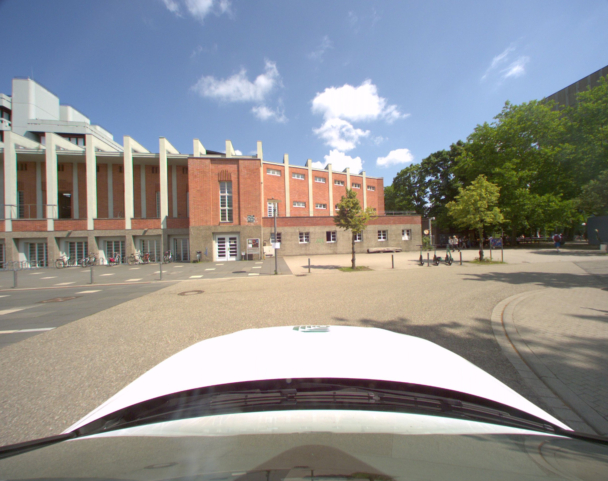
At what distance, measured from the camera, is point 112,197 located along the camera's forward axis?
74.2 ft

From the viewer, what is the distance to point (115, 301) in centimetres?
663

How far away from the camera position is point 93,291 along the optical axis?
8.85 meters

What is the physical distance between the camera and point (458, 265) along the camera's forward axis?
45.1 feet

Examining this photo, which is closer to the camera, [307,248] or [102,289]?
[102,289]

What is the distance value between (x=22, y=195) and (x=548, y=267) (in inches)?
1673

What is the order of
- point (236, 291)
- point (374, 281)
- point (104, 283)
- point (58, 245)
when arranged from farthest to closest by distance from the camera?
point (58, 245) → point (104, 283) → point (374, 281) → point (236, 291)

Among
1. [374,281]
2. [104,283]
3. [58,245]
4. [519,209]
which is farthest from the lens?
[519,209]

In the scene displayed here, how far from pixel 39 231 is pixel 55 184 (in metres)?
4.13

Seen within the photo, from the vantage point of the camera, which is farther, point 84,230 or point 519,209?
point 519,209

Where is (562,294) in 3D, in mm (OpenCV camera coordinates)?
(6287, 1360, 5628)

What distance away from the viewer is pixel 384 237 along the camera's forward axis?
91.9 ft

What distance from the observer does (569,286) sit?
6.57 m

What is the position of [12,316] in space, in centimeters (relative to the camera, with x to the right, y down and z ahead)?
(-692, 178, 532)

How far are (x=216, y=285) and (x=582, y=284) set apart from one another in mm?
12041

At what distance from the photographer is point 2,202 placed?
69.4 feet

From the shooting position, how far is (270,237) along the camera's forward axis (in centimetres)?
2339

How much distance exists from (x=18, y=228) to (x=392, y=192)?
5152 centimetres

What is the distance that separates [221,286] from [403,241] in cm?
2215

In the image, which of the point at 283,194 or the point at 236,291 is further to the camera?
the point at 283,194

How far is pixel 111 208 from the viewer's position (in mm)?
22576

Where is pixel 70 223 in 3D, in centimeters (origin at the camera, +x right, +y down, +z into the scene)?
(-2063, -135, 1973)

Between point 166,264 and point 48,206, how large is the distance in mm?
14489
